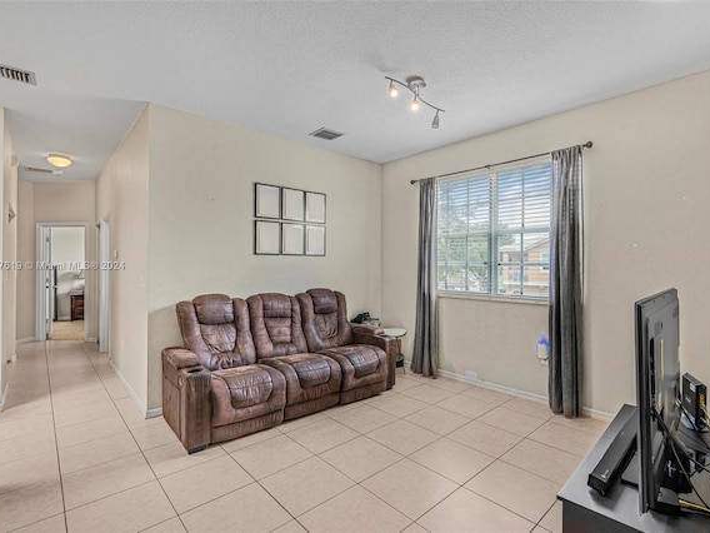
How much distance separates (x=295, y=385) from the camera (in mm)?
3330

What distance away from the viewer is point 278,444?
2.96 metres

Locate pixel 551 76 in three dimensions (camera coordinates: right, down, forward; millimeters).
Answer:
(1523, -1463, 2903)

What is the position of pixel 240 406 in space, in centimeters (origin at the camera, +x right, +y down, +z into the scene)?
(-89, 108, 299)

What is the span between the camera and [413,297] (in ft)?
16.5

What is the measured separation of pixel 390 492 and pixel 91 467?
2041 mm

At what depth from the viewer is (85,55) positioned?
271 centimetres

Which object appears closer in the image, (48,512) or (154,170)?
(48,512)

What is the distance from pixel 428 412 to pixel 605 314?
1814 mm

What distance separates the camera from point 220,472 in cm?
258

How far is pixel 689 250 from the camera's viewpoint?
113 inches

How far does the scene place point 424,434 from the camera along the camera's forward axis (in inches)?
122

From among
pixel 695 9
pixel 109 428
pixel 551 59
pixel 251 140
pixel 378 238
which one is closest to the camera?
pixel 695 9

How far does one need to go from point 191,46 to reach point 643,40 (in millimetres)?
2970

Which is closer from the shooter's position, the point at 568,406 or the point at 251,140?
the point at 568,406

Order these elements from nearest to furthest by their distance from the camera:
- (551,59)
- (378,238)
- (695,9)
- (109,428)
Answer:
(695,9) < (551,59) < (109,428) < (378,238)

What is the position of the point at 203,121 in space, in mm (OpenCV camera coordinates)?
(-1505, -1434, 3827)

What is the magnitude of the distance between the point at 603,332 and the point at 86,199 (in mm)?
8073

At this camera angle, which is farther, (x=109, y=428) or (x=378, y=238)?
(x=378, y=238)

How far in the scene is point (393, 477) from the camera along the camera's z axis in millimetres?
2488

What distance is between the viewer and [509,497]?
7.42 ft

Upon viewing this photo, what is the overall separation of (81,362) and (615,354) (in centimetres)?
651

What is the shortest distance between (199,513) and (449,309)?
328cm
